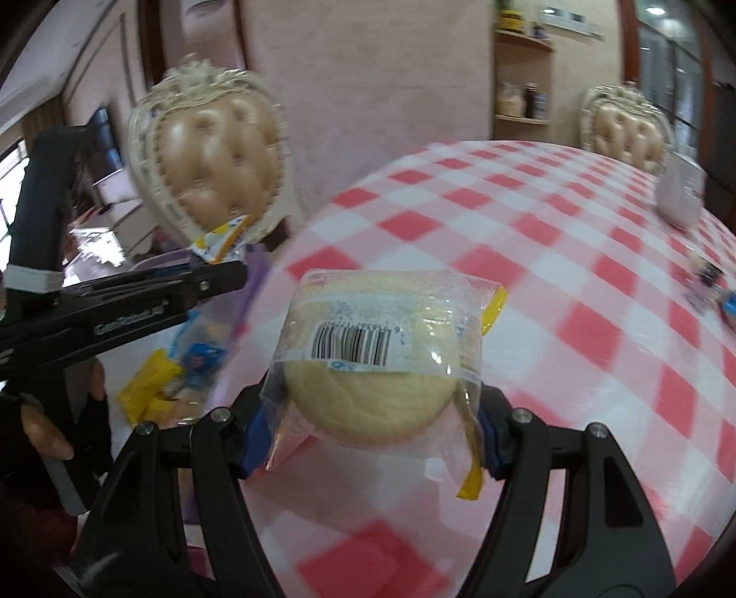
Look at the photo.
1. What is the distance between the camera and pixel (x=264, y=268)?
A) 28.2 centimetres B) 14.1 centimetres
A) 28.2 centimetres
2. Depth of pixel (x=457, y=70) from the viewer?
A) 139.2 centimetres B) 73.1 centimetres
B) 73.1 centimetres
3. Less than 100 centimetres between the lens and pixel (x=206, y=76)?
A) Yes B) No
A) Yes
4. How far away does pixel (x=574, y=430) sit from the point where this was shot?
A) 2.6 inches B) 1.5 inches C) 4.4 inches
A) 2.6 inches
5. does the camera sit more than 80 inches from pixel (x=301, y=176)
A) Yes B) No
B) No
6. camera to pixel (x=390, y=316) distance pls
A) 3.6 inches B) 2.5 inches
A) 3.6 inches
